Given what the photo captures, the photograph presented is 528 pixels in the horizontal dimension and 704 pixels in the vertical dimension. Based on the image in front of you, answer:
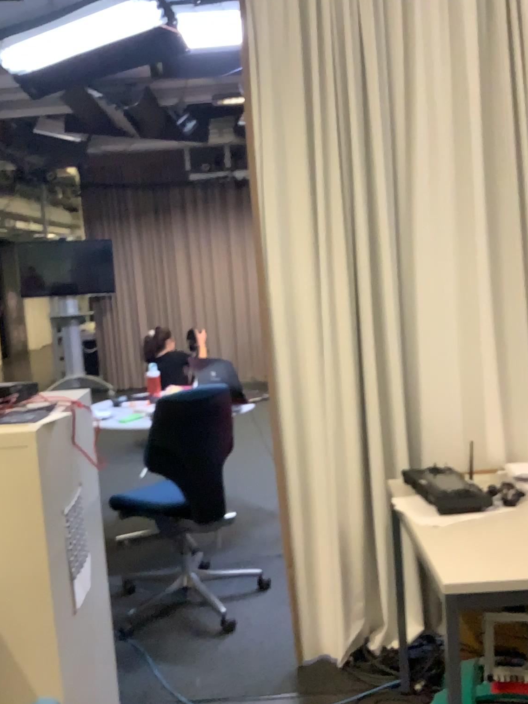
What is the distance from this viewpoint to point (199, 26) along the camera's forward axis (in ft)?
15.0

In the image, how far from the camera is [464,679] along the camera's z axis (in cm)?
186

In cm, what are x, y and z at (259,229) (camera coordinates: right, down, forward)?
(-2, -42, 258)

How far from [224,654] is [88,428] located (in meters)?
1.15

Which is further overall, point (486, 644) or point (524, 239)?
point (524, 239)

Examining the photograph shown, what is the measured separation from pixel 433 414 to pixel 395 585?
630mm

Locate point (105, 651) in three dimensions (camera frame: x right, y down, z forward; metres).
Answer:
(-0.50, 0.94, 2.36)

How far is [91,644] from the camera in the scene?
2271mm

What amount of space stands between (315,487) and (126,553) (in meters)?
1.46

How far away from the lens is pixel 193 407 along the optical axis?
3048mm

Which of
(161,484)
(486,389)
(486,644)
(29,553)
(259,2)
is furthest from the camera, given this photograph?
(161,484)

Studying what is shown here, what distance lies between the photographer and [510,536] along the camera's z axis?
1952 mm

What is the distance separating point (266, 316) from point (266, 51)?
90 cm

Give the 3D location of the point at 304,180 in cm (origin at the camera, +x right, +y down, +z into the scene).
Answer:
(14, -59, 256)

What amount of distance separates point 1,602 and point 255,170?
1559 millimetres

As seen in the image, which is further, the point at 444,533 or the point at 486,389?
the point at 486,389

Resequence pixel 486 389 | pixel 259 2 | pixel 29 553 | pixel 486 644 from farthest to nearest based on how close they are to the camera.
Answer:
pixel 486 389
pixel 259 2
pixel 486 644
pixel 29 553

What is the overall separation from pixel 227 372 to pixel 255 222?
41.2 inches

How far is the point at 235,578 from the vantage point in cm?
349

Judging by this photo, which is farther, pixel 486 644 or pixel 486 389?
pixel 486 389

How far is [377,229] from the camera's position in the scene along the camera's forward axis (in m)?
2.60

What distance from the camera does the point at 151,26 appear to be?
14.6 feet

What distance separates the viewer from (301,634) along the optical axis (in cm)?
283
